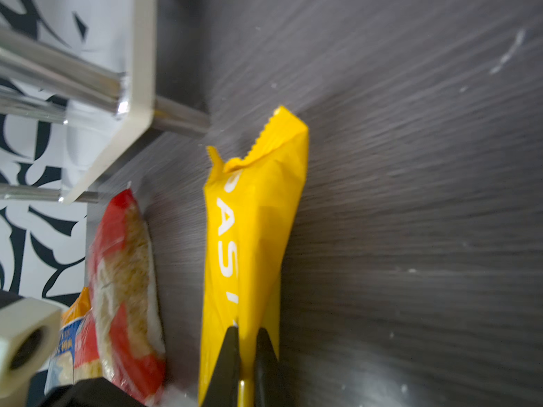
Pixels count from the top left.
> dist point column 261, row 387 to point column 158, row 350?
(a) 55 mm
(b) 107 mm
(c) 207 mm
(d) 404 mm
c
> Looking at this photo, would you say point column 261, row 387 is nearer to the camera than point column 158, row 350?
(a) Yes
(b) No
a
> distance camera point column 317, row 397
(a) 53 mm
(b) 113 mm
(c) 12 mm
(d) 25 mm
b
